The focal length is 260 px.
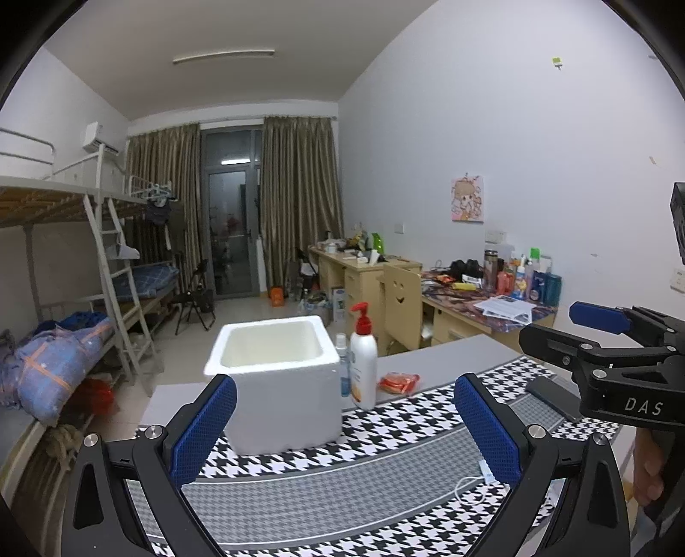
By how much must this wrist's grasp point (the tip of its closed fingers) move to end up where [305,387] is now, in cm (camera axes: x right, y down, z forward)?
(-5.0, 8.0, 19.5)

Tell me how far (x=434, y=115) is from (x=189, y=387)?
2.215 metres

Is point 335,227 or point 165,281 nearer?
point 165,281

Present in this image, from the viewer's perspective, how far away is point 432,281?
1420 millimetres

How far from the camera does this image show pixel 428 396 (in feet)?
1.599

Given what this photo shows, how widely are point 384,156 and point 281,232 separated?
1.862 metres

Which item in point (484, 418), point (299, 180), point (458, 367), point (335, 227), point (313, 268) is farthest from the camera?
point (335, 227)

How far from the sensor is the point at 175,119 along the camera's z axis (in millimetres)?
2647

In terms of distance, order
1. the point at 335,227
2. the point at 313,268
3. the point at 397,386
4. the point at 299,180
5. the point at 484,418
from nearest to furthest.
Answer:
the point at 484,418
the point at 397,386
the point at 313,268
the point at 299,180
the point at 335,227

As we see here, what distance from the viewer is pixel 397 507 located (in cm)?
25.5

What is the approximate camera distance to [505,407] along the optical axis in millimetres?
78

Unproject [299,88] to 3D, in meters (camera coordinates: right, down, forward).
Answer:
(-0.632, -2.990, 2.841)

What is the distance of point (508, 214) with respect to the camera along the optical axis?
122.2 centimetres

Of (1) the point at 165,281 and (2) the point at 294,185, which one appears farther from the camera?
(2) the point at 294,185

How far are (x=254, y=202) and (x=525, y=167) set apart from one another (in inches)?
137.93

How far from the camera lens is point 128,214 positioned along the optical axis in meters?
2.385

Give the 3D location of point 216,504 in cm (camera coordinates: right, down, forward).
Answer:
(-17.0, 27.5, 24.1)

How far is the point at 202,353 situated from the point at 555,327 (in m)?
2.654

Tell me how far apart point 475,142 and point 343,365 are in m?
1.629

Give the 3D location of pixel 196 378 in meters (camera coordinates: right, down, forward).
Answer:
(-1.146, 0.620, 1.755)

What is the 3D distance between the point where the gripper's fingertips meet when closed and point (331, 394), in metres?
0.232

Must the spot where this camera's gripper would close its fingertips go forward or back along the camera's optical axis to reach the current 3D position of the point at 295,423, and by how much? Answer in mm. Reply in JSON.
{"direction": "forward", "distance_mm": 212}

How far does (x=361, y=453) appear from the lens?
13.99 inches

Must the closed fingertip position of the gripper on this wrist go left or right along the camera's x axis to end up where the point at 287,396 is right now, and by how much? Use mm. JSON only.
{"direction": "left", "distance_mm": 75}

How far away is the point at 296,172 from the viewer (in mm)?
3515

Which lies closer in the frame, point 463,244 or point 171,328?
point 463,244

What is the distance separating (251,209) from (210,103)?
1903 millimetres
